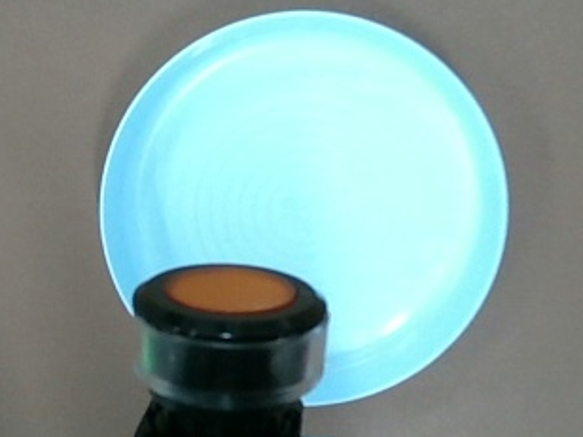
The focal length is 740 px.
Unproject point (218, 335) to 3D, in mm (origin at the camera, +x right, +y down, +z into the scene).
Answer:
(-12, 19, 117)

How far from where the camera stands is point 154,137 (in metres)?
0.34

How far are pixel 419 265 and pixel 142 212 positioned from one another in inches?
5.32

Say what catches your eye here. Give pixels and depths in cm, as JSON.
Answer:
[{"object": "small black-and-orange switch", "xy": [228, 343], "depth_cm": 11.7}]

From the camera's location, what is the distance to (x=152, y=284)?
0.13 m

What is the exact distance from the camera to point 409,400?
0.38 metres

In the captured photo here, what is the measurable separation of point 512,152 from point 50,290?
23.4 cm

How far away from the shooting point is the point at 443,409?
0.38m

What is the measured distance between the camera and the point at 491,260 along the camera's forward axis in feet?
1.12

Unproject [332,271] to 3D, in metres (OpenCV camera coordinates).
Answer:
(0.020, 0.026, 0.358)

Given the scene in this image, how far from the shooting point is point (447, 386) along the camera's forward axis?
1.241 ft

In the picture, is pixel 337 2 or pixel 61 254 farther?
pixel 61 254

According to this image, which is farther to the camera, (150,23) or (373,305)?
(373,305)

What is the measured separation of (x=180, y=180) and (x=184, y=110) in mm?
33

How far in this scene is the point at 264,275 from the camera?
0.14m

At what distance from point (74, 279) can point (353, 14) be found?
7.22 inches

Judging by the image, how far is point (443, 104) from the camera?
1.093ft
